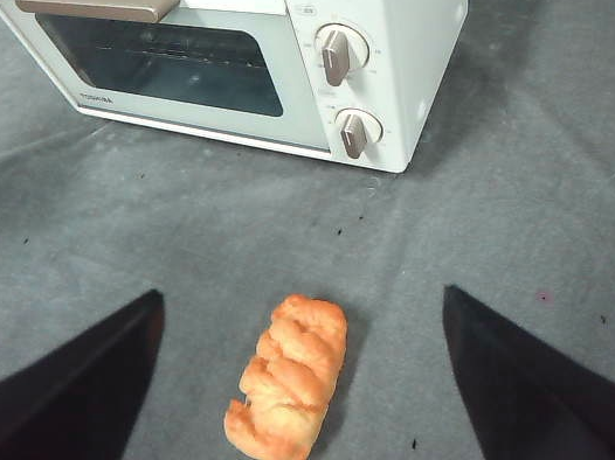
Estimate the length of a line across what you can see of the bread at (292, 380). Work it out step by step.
Actual size ≈ 5.7 cm
Opposite edges: (249, 362), (332, 397)
Apparent size = √((332 − 249)² + (397 − 362)²) = 90 px
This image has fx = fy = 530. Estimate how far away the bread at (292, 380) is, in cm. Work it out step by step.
Depth = focal length × actual size / apparent size = 530 × 5.7 / 90 = 33.6 cm
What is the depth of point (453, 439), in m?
0.321
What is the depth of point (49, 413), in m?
0.077
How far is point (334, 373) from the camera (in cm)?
34.5
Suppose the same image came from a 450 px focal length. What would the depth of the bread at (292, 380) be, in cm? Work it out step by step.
Depth = focal length × actual size / apparent size = 450 × 5.7 / 90 = 28.5 cm
